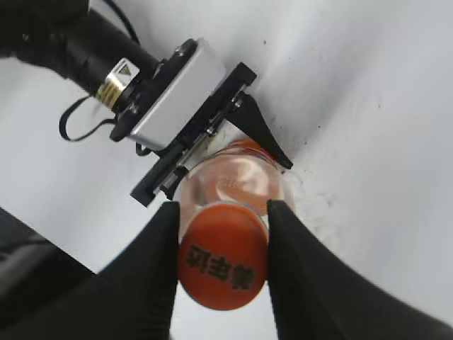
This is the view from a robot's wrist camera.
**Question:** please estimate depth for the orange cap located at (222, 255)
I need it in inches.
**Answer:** 4.0

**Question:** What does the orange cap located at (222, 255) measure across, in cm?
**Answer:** 2.7

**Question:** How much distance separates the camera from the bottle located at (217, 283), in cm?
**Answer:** 10.1

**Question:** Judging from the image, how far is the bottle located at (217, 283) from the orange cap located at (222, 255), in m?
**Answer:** 0.008

